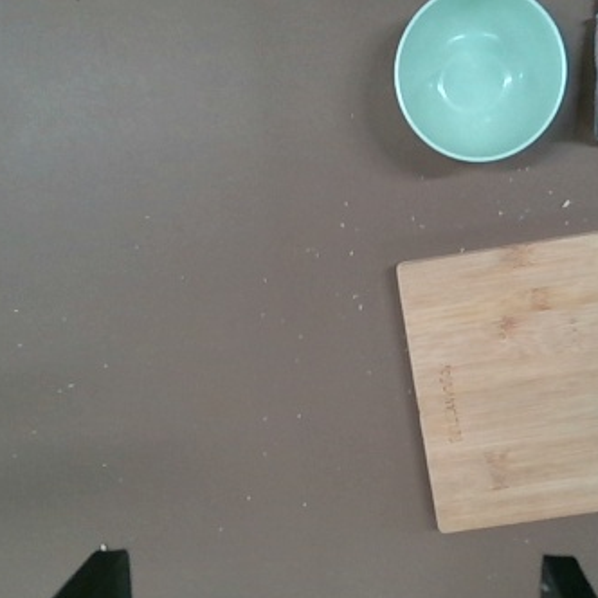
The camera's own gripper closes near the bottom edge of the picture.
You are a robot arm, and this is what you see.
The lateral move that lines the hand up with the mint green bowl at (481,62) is 8.4 centimetres right.
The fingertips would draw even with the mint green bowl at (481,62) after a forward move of 37.8 centimetres.
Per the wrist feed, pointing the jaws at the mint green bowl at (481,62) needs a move up.
